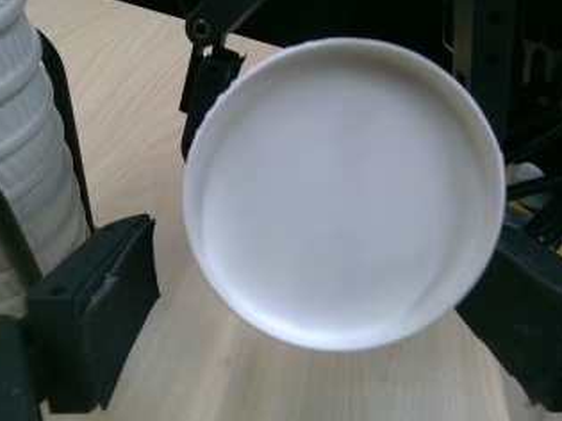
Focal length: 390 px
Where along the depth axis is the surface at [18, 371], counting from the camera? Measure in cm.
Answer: 5 cm
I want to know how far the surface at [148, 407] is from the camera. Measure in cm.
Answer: 17 cm
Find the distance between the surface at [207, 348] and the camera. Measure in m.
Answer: 0.20 m
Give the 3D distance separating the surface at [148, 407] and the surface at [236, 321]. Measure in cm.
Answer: 6 cm
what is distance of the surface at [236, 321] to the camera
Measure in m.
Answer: 0.21 m
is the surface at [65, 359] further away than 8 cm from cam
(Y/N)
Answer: N
